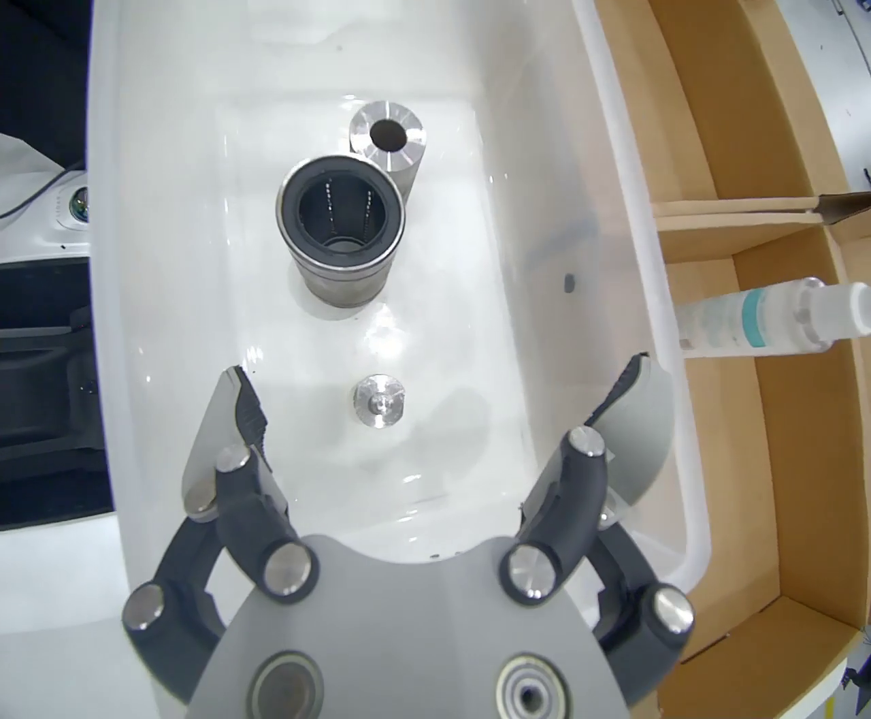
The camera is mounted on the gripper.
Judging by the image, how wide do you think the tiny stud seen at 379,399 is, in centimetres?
Somewhere near 3.0 cm.
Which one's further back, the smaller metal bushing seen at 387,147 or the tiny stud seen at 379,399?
The more distant is the tiny stud.
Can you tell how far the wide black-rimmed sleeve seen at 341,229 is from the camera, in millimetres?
The depth is 180 mm.
